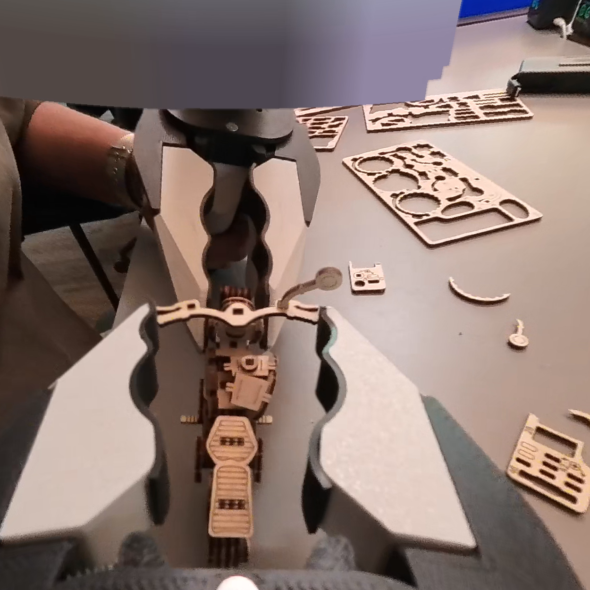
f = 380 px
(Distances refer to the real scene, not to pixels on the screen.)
Euclidean the point at x=376, y=449–the point at x=179, y=339: 8 inches.
range the point at x=216, y=366 to the point at x=264, y=278: 2 inches.
the point at x=98, y=144 range from camera: 12 inches.
the point at x=264, y=278 depth (from camera): 7 inches.
the point at x=56, y=355 depth: 9 inches.
